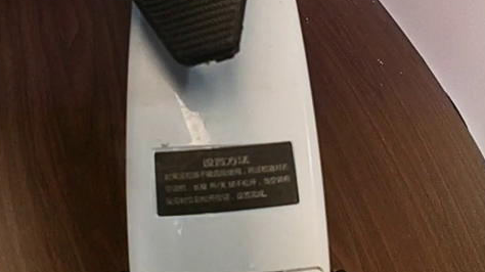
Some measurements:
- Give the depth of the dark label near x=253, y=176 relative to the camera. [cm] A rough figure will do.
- 9 centimeters
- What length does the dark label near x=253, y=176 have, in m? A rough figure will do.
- 0.03 meters
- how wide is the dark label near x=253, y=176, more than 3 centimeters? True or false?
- False
